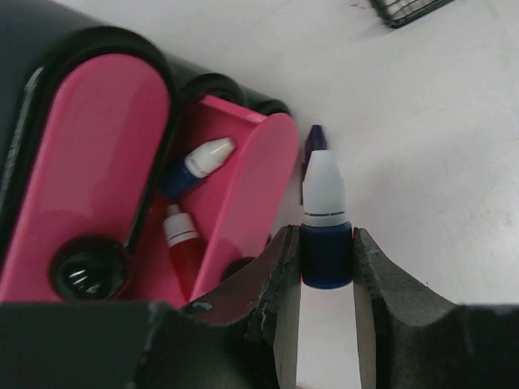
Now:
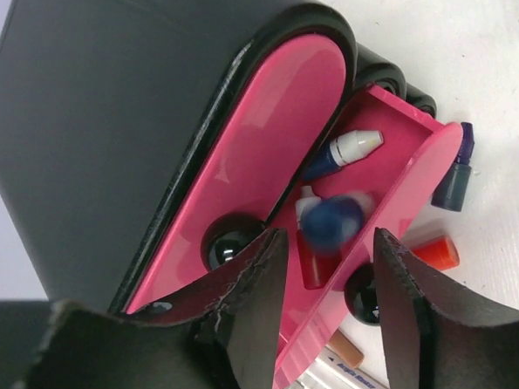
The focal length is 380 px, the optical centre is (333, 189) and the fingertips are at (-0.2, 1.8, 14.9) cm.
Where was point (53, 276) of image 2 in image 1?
out of view
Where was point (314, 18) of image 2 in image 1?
[106, 40]
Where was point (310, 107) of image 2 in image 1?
[137, 124]
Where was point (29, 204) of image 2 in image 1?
out of view
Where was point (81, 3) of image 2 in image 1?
out of view
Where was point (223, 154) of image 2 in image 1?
[44, 179]
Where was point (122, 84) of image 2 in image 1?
out of view
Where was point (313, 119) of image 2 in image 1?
[145, 135]
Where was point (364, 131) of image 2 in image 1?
[214, 141]
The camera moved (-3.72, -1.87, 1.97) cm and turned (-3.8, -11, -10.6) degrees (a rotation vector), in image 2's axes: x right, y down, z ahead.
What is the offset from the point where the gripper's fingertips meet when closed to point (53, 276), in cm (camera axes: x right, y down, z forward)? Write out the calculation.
Match in image 1: out of view, so can't triangulate
Depth ≈ 18.6 cm
Right of the camera ≈ -13.9 cm
Down from the camera ≈ 4.3 cm
From the fingertips = (right, down, depth) - fingertips = (-13.9, 4.3, 18.6) - (-0.2, 1.8, 14.9) = (-13.7, 2.5, 3.7) cm
Between the fingers? no
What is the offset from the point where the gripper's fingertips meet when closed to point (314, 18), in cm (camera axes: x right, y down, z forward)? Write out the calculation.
Match in image 1: (106, 40)
Lens distortion: small
With the camera's turn undone = (106, 40) rotated by (3.8, 11, 10.6) degrees = (221, -7)
Disparity in x = 221 - 314 = -93 px
Pixels from centre = 221 - 333 = -112 px
Depth = (focal length × move right - pixels from centre × move ahead) / disparity = (380 × (-3.72) - (-112) × 1.97) / (-93) = (-1413.6 - (-220.64)) / (-93) = -1192.96 / (-93) = 12.8 cm
Right of the camera = (x - centre x) × depth / focal length = (314 - 333) × 12.8 / 380 = -0.6 cm
Down from the camera = (y - centre y) × depth / focal length = (18 - 189) × 12.8 / 380 = -5.8 cm
From the fingertips = (right, down, depth) - fingertips = (-0.6, -5.8, 12.8) - (-0.2, 1.8, 14.9) = (-0.4, -7.6, -2.1) cm
Between the fingers? no
